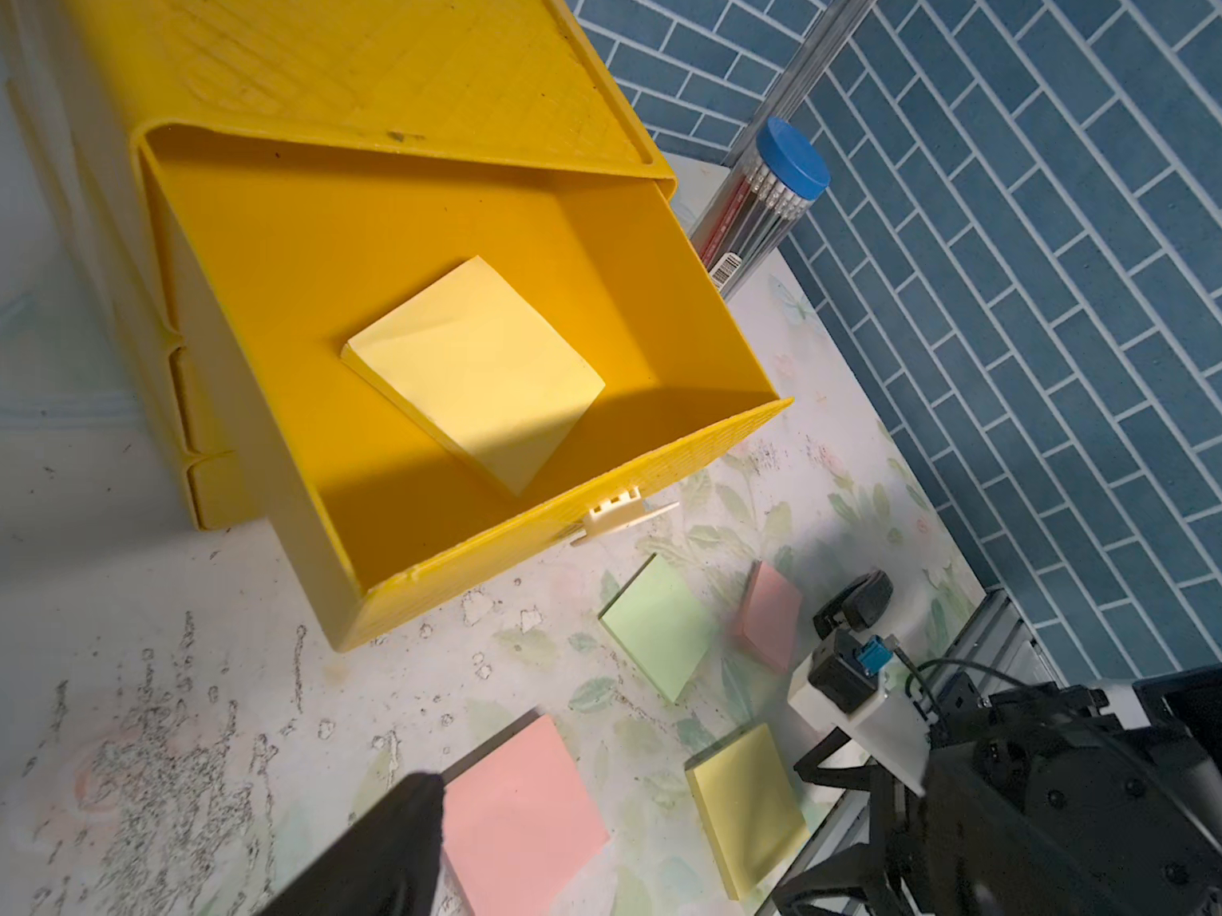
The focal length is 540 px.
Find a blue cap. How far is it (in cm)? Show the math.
Location: (787, 152)
Edges: (762, 127), (824, 190)
Apparent span = √((824 - 762)² + (190 - 127)²) = 88 px
Real span ≈ 6.6 cm
Distance from the camera = focal length · real span / apparent span = 540 · 6.6 / 88 = 40.5 cm
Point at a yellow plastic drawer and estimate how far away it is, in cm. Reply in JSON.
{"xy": [308, 235], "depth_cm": 19.7}
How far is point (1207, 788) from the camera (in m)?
0.198
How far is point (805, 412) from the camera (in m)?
0.659
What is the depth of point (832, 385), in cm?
72.5
